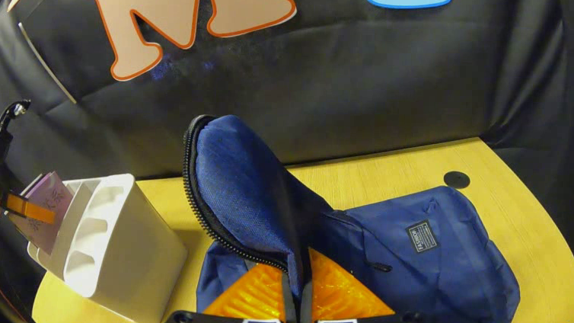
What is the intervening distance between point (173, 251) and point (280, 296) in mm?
366

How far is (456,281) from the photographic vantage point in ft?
0.67

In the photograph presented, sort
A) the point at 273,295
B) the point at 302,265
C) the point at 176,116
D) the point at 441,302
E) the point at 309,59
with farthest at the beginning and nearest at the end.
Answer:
the point at 176,116 → the point at 309,59 → the point at 441,302 → the point at 302,265 → the point at 273,295

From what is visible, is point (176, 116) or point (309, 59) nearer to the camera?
point (309, 59)

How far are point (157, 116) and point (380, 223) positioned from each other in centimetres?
48.7

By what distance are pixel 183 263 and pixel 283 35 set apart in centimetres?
48.9

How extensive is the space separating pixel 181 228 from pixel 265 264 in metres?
0.45

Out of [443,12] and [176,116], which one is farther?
[176,116]

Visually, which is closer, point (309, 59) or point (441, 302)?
point (441, 302)

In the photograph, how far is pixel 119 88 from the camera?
417 millimetres

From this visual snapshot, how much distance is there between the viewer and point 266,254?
113 mm

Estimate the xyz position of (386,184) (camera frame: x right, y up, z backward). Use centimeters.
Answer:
(19.2, -5.3, -44.4)

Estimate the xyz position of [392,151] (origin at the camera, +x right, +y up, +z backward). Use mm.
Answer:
(240, 25, -519)

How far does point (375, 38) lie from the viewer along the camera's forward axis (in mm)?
343

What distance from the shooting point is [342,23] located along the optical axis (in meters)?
0.33

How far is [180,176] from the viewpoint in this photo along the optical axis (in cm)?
62.7

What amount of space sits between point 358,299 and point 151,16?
1.639 feet

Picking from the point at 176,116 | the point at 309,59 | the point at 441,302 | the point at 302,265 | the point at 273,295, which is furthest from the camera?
the point at 176,116

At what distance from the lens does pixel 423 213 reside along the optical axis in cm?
30.5

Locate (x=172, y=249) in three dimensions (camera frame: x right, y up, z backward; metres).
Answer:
(-0.204, -0.177, -0.373)

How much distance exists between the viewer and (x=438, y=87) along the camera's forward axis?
388 millimetres

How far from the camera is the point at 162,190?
0.61 m

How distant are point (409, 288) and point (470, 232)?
116 millimetres
